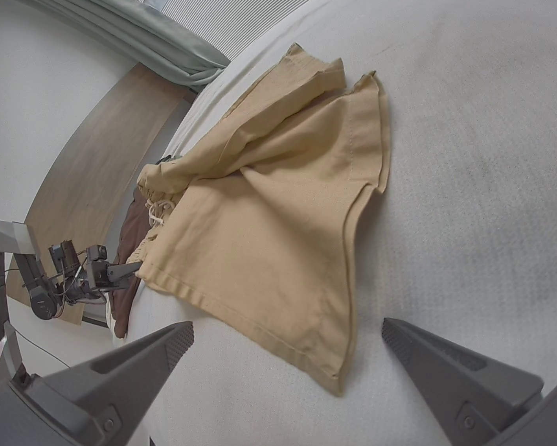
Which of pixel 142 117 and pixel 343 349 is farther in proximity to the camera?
pixel 142 117

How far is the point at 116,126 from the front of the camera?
0.845 m

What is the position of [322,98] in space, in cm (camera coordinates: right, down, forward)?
(3.6, -10.5, 15.3)

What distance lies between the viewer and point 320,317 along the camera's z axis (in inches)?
3.74

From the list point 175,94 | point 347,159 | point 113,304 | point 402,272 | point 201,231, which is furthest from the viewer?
point 175,94

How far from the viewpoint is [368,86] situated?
0.126 m

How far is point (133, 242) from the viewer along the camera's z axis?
449 millimetres

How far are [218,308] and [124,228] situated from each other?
520 mm

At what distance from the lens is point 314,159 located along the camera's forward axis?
0.142 m

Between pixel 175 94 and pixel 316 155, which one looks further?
pixel 175 94

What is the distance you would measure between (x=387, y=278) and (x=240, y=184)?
0.516ft

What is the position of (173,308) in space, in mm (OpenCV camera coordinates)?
(-124, 100, 215)

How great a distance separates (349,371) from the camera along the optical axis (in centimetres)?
7.5

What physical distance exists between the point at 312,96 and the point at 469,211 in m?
0.138

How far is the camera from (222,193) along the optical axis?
20.9 cm

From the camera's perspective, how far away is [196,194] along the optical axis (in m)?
0.213

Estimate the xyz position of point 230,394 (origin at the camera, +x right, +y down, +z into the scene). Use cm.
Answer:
(-3.3, 11.4, 11.0)

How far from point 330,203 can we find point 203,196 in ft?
0.498

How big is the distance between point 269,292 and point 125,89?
141.3 cm

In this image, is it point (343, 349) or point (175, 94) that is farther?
point (175, 94)

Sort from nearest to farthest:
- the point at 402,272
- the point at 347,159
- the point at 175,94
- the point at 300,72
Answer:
the point at 402,272 → the point at 347,159 → the point at 300,72 → the point at 175,94

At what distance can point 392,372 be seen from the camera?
0.204ft

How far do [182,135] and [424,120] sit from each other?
870 mm
